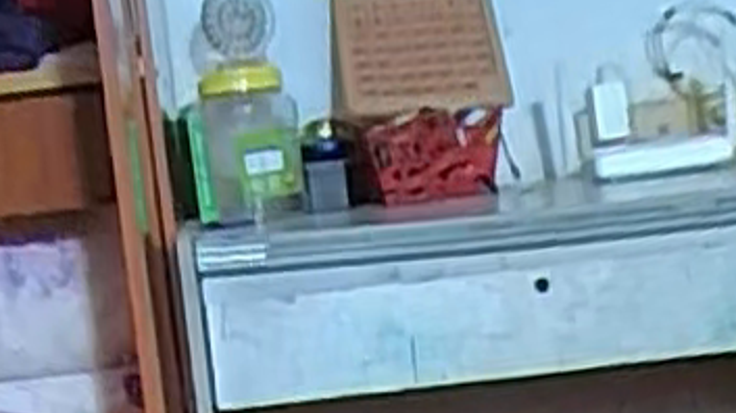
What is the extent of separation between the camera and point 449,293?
4.944 ft

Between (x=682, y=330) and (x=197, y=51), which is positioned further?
(x=197, y=51)

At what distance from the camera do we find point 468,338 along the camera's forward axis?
1503 millimetres

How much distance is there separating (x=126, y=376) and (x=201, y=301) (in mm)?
133

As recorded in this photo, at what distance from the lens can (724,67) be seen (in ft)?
6.352

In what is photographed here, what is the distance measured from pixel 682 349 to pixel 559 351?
0.419 feet

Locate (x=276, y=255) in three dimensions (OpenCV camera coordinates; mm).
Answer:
(-101, 54, 1517)

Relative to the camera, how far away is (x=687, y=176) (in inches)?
69.99

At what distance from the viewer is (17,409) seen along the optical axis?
5.223 feet

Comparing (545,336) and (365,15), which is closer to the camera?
(545,336)

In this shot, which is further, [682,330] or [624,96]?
[624,96]

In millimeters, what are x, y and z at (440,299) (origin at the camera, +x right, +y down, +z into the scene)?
(79, 101, 1512)

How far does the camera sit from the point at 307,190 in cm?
207.5

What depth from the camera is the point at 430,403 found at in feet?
5.399

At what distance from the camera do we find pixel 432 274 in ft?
4.948

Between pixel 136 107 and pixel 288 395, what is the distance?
0.472 m

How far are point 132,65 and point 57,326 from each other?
0.336 m

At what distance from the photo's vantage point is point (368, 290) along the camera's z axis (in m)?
1.507

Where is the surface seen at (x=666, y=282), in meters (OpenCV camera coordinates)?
(0.311, 0.080, 1.475)

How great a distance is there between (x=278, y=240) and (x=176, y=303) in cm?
18.3

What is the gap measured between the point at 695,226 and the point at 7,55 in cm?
82.7

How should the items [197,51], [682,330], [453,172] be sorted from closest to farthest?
[682,330], [453,172], [197,51]

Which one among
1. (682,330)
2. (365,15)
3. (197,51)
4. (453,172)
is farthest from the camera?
(197,51)
